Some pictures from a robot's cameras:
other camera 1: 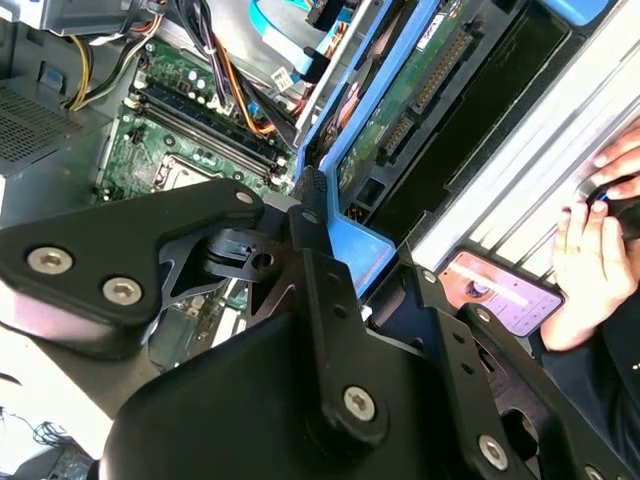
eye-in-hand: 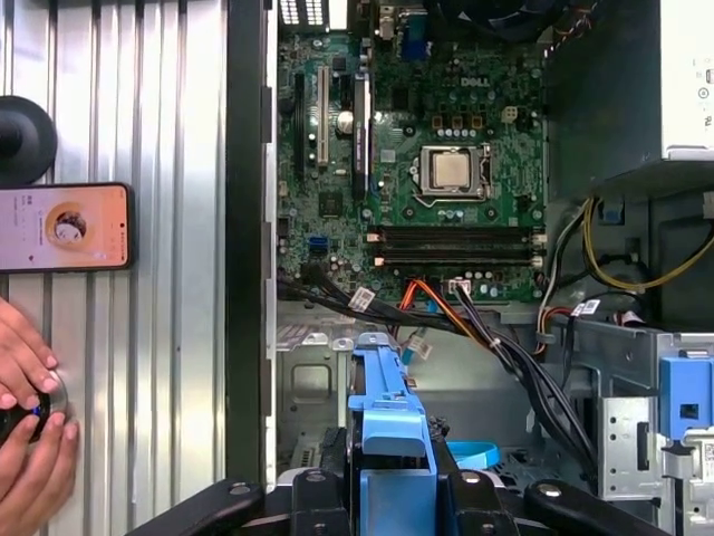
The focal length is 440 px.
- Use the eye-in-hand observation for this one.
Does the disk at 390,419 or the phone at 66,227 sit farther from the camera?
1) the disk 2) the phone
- 2
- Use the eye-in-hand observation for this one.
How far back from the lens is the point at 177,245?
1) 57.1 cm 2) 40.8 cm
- 2
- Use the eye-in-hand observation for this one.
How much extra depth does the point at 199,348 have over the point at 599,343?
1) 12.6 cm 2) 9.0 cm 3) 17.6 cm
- 2
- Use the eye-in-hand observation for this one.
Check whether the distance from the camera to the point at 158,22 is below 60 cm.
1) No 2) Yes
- 2
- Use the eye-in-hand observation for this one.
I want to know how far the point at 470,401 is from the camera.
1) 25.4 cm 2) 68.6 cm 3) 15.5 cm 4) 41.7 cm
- 4
